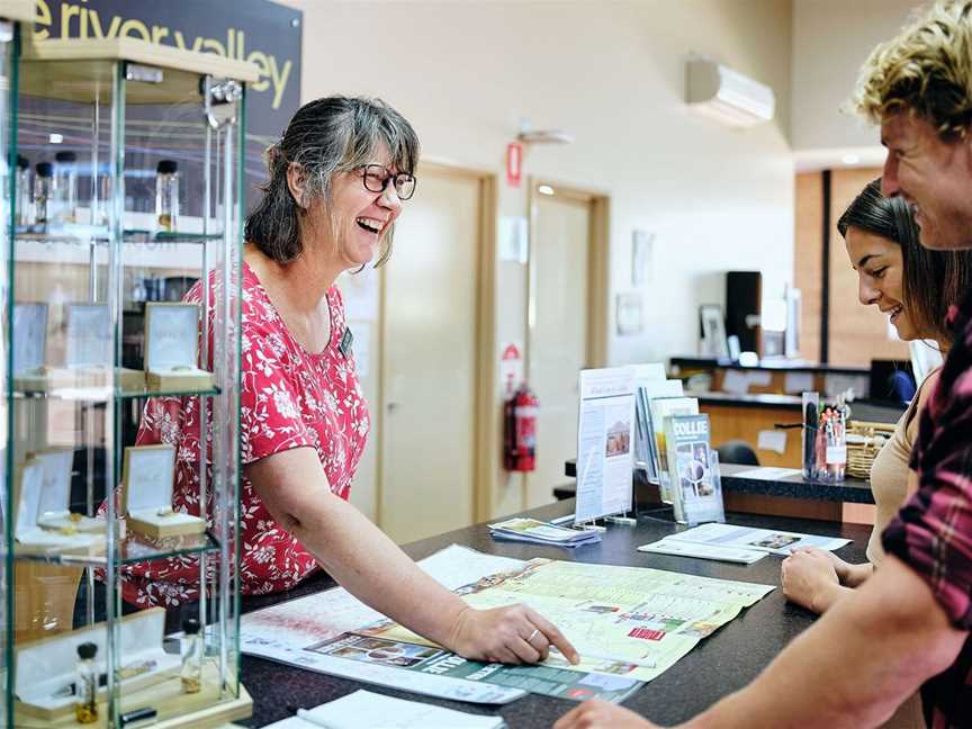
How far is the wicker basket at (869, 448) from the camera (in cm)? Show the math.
Edge pixels: (867, 421), (867, 478)
True span: about 14.8 cm
Span in pixels = 478 - 421 = 57 px
Focal length: about 1110 px
Distance from the camera = focal length * true span / span in pixels = 1110 * 14.8 / 57 = 288.2 cm
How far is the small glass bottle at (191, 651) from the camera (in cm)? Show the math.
Edge pixels: (192, 618), (191, 693)
True span: about 8.8 cm
Span in pixels = sqrt((192 - 191)^2 + (693 - 618)^2) = 75 px
Distance from the camera = focal length * true span / span in pixels = 1110 * 8.8 / 75 = 130.2 cm
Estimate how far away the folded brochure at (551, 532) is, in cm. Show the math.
Edge pixels: (488, 525), (601, 539)
True span: about 24.5 cm
Span in pixels = sqrt((601 - 488)^2 + (539 - 525)^2) = 114 px
Distance from the camera = focal length * true span / span in pixels = 1110 * 24.5 / 114 = 238.6 cm
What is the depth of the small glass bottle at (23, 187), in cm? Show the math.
Edge pixels: (22, 155), (22, 228)
True span: about 7.8 cm
Span in pixels = 228 - 155 = 73 px
Distance from the camera = focal length * true span / span in pixels = 1110 * 7.8 / 73 = 118.6 cm
